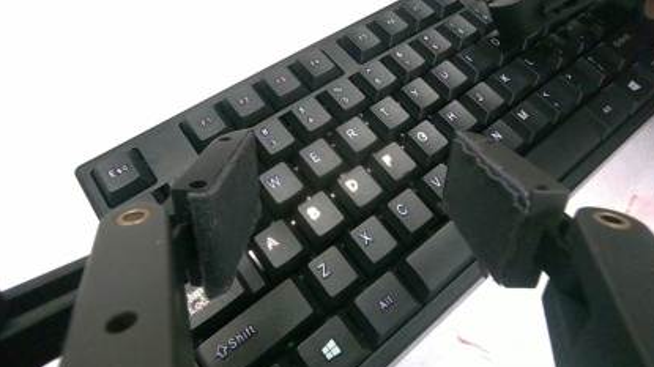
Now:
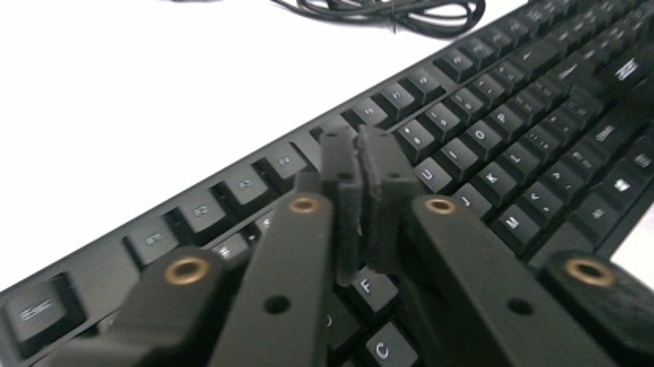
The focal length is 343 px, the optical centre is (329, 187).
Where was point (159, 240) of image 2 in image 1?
[211, 122]
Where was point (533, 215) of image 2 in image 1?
[543, 109]
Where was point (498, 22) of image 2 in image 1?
out of view
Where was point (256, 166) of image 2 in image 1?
[290, 67]
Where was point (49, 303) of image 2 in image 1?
[126, 167]
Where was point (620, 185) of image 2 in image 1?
[632, 85]
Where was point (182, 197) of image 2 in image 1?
[227, 92]
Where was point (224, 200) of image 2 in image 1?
[263, 93]
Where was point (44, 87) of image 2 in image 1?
[100, 14]
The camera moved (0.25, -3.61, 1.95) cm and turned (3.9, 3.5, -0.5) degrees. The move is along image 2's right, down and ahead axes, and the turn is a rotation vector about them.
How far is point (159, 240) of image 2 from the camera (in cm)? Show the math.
Same point in image 1: (211, 122)
Lens distortion: small
Corrected for the turn = (211, 122) rotated by (-3.9, -3.5, 0.5) degrees = (189, 144)
Disparity in y = 144 - 240 = -96 px
Pixels from centre = 144 - 187 = -43 px
Depth = (focal length * move down - pixels from centre * move ahead) / disparity = (343 * (-3.61) - (-43) * 1.95) / (-96) = (-1238.23 - (-83.85)) / (-96) = -1154.38 / (-96) = 12.0 cm
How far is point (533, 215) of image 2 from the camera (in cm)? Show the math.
Same point in image 1: (543, 109)
Lens distortion: small
Corrected for the turn = (543, 109) rotated by (-3.9, -3.5, 0.5) degrees = (513, 137)
Disparity in y = 137 - 215 = -78 px
Pixels from centre = 137 - 187 = -50 px
Depth = (focal length * move down - pixels from centre * move ahead) / disparity = (343 * (-3.61) - (-50) * 1.95) / (-78) = (-1238.23 - (-97.5)) / (-78) = -1140.73 / (-78) = 14.6 cm
